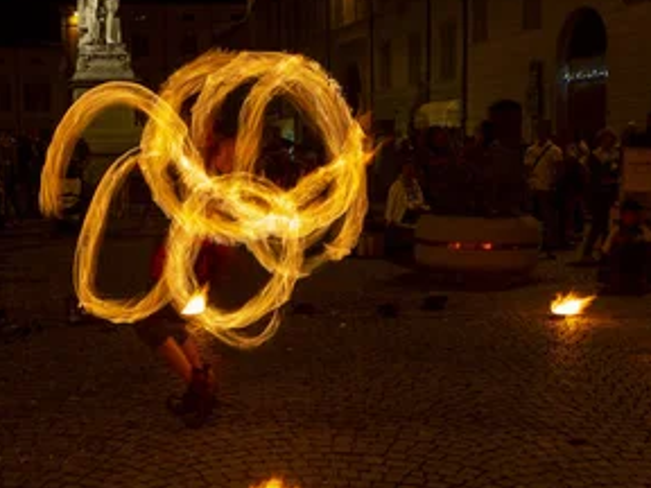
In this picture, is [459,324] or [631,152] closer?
[459,324]

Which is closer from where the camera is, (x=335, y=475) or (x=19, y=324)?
(x=335, y=475)

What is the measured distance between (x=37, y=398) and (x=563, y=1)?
2334cm

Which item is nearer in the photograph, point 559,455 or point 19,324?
point 559,455

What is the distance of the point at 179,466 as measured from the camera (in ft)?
19.6

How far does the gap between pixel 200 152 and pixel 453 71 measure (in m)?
28.7

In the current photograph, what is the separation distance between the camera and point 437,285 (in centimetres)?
1344

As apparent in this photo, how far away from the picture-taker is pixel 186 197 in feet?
24.6

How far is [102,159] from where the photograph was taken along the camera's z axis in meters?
27.6

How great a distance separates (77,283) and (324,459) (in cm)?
750

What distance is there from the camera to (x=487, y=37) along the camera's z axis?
32.3 meters

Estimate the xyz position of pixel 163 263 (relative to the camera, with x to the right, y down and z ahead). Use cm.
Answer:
(-109, 13, 698)

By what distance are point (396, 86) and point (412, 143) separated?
2044 cm

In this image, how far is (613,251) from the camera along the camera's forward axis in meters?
12.7

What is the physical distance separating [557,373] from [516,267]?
4725 millimetres

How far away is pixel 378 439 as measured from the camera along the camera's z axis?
6.58 m

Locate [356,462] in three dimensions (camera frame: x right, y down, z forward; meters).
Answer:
(0.17, 1.26, 6.11)

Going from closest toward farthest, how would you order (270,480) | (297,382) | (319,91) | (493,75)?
(270,480) → (297,382) → (319,91) → (493,75)

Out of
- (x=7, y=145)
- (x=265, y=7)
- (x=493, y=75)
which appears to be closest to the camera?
(x=7, y=145)

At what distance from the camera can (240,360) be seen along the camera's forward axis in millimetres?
8920

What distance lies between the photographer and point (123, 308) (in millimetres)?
11023

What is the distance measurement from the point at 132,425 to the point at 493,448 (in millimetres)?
2294

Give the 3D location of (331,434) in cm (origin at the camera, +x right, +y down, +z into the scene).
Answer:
(3, 120, 665)
